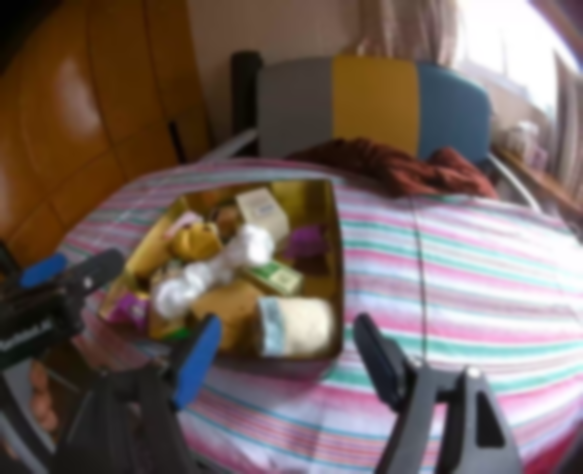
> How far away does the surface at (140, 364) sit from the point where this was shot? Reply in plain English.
I'd say 19.7 centimetres.
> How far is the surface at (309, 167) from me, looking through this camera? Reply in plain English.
Roughly 49.1 centimetres.
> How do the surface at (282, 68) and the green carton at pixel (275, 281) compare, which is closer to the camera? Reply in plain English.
Looks like the green carton at pixel (275, 281).
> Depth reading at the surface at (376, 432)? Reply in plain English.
Around 13.3 centimetres.
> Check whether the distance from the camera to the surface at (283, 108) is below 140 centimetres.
Yes.
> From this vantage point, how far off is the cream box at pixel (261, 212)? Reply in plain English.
It's 29.0 centimetres away.
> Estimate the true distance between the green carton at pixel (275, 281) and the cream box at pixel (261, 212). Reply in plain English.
The distance is about 10.9 centimetres.
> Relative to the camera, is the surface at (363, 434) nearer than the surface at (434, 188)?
Yes.
